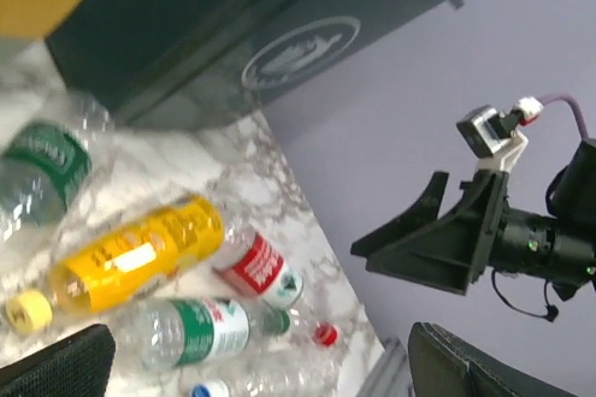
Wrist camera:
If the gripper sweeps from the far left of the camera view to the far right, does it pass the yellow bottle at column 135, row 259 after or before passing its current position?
Before.
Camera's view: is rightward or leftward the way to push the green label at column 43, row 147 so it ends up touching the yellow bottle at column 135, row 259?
Rightward.
